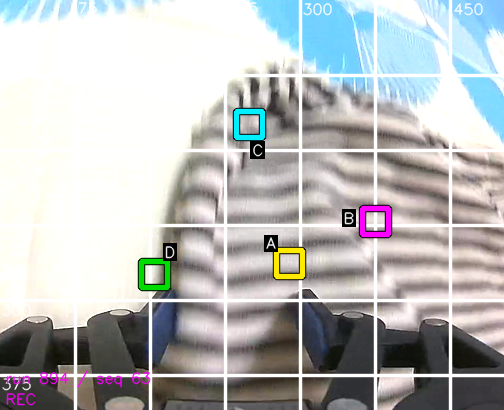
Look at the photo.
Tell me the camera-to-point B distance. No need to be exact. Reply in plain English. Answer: Close to 206 mm.
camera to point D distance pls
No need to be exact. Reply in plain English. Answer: Its depth is about 165 mm.
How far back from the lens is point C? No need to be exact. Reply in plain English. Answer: Close to 198 mm.
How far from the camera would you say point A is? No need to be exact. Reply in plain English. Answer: Looks like 164 mm.
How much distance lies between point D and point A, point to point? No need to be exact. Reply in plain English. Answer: The distance is about 60 mm.
